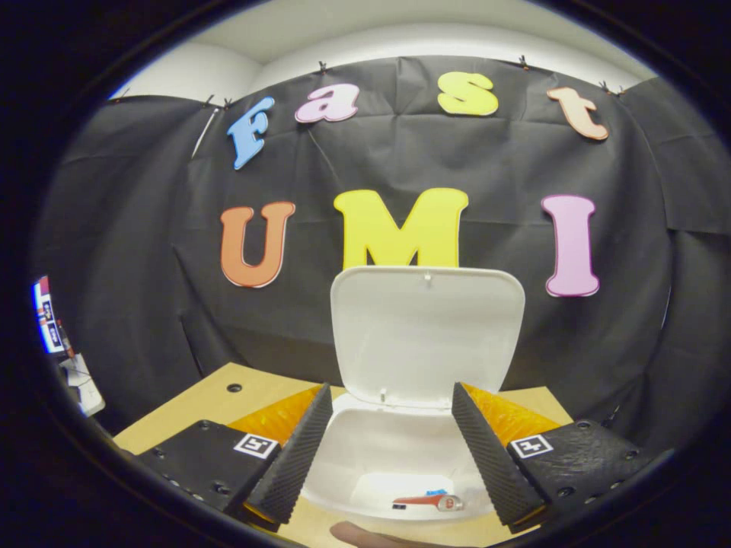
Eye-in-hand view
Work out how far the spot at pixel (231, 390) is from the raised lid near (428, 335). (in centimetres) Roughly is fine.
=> approx. 74 cm
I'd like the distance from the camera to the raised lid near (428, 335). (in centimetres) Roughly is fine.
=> approx. 23 cm
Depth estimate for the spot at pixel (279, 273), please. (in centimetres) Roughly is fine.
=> approx. 70 cm
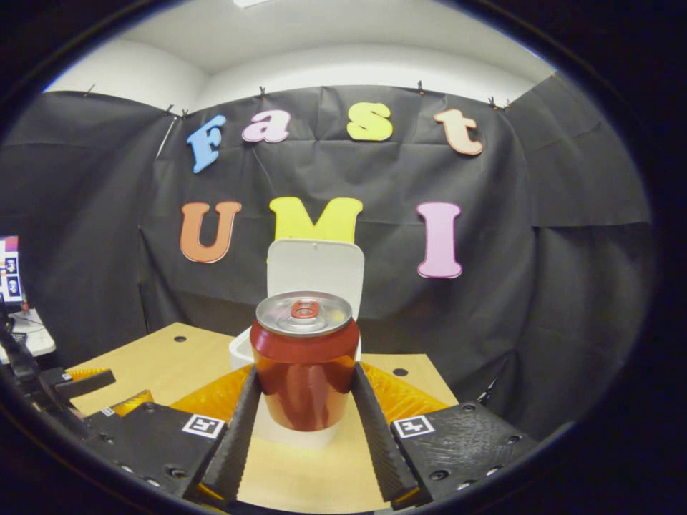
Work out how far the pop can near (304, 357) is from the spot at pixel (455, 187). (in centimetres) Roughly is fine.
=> approx. 86 cm
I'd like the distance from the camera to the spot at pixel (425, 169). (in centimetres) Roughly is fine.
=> approx. 78 cm
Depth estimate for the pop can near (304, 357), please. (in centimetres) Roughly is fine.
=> approx. 10 cm
